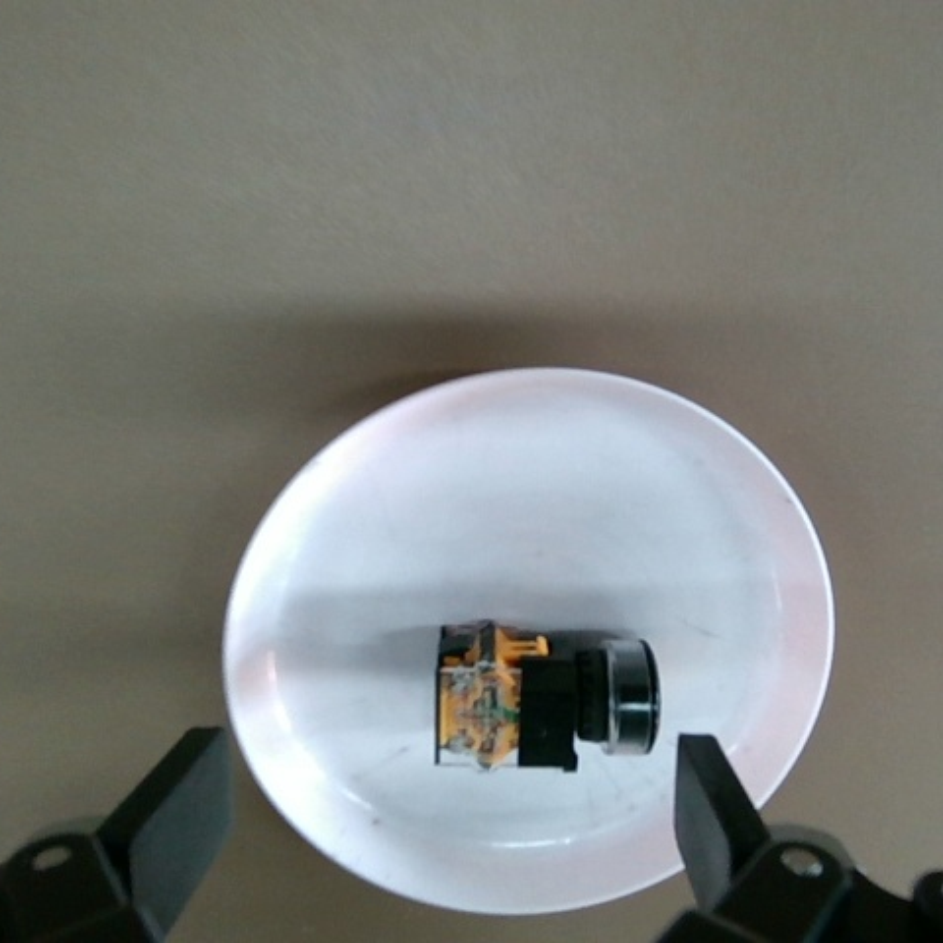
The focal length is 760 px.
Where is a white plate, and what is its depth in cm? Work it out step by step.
Location: (533, 499)
Edges: (224, 641), (832, 641)
Span in the image = 832 − 224 = 608 px
True span ≈ 18.2 cm
Distance = focal length × true span / span in the image = 760 × 18.2 / 608 = 22.8 cm
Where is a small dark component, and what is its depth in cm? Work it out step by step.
Location: (519, 692)
Edges: (436, 694), (658, 699)
Span in the image = √((658 − 436)² + (699 − 694)²) = 222 px
True span ≈ 6.3 cm
Distance = focal length × true span / span in the image = 760 × 6.3 / 222 = 21.6 cm
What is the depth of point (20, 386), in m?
0.210
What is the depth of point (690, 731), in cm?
24.9
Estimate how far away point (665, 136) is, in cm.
20.7
